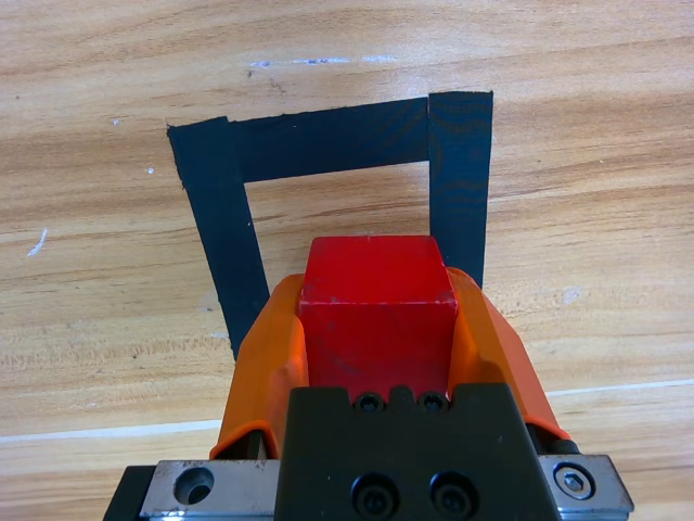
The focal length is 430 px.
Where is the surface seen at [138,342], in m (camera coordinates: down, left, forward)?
(0.033, 0.086, 0.175)

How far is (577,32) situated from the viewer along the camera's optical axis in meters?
0.123

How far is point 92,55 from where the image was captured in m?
0.125

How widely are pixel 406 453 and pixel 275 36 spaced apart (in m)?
0.115

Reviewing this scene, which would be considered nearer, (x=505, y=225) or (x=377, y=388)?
(x=377, y=388)

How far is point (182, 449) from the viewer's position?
0.206 metres

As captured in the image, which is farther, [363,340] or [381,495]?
[363,340]

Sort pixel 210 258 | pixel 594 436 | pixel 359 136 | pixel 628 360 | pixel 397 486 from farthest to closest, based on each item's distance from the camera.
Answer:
pixel 594 436 > pixel 628 360 > pixel 210 258 > pixel 359 136 > pixel 397 486

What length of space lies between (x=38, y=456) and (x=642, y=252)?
285 millimetres

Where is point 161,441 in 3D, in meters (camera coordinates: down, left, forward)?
(0.085, 0.089, 0.203)

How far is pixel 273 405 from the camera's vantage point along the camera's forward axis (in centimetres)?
9.0

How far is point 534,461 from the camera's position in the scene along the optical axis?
66mm

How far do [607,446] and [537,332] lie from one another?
0.087 meters

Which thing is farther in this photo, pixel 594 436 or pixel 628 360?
pixel 594 436

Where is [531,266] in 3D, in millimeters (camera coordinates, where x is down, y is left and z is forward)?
(1, -70, 160)

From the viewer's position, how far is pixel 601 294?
0.166 meters

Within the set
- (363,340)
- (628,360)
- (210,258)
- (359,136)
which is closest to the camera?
(363,340)

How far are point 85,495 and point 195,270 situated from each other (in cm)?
15.8

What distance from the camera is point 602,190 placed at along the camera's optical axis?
0.146m

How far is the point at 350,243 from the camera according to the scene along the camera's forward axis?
0.442 feet

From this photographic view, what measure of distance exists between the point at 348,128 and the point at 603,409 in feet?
0.570

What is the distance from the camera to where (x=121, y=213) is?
148mm

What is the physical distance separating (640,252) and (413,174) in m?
0.092
